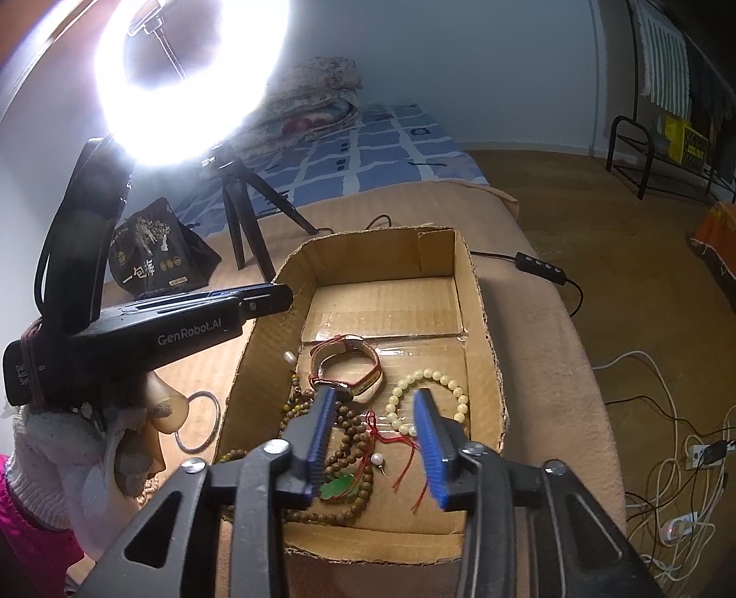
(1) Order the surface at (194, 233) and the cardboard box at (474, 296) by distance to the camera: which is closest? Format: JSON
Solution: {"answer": "cardboard box at (474, 296)"}
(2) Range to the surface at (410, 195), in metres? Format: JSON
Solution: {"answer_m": 0.424}
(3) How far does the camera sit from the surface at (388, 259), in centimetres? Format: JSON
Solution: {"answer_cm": 28.6}
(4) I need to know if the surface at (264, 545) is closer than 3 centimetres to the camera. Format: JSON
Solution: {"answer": false}
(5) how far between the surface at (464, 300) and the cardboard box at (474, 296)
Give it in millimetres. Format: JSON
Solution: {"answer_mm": 38}
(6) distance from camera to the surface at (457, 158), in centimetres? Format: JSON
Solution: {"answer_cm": 52.6}
